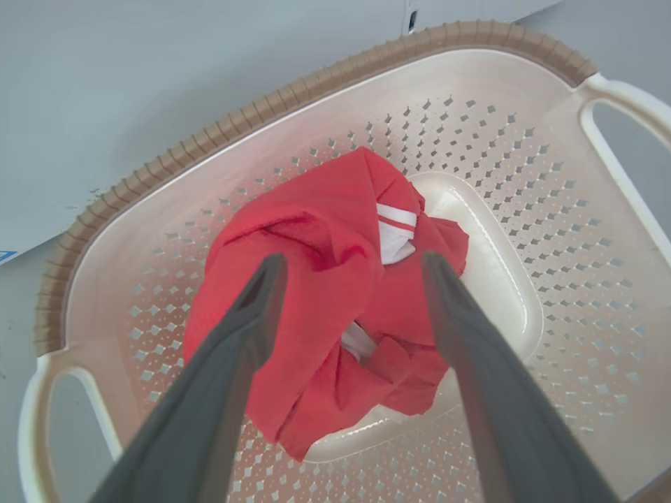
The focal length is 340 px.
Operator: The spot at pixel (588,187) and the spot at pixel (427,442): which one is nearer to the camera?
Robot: spot at pixel (588,187)
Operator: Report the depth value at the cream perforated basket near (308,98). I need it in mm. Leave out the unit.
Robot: 167
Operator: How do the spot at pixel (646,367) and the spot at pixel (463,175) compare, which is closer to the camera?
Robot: spot at pixel (646,367)
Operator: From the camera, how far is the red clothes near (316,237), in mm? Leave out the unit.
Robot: 170
